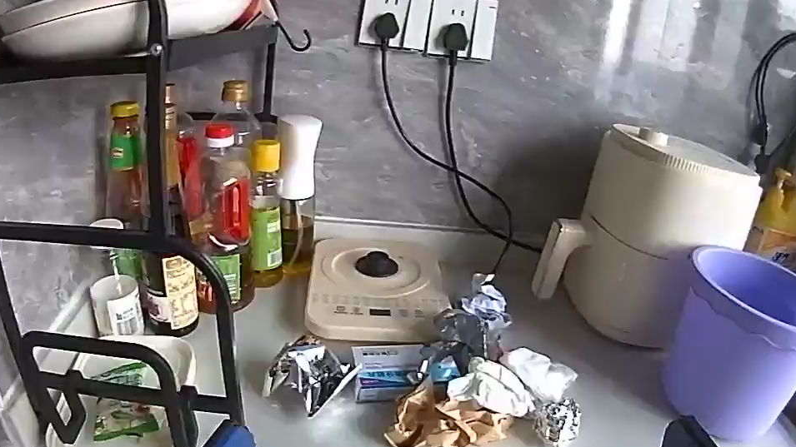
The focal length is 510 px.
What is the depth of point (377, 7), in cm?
58.5
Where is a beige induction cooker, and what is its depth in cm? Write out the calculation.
Position in the image: (371, 293)
Endpoints: (308, 288), (446, 296)
Size in the image = √((446 − 308)² + (296 − 288)²) = 138 px
Physical size ≈ 16.9 cm
Distance from the camera = focal length × physical size / size in the image = 510 × 16.9 / 138 = 62.5 cm
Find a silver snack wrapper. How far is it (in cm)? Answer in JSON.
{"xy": [306, 365], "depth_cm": 45.6}
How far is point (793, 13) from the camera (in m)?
0.656
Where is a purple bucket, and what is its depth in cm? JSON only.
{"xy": [755, 323], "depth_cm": 41.7}
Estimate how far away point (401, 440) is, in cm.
42.8
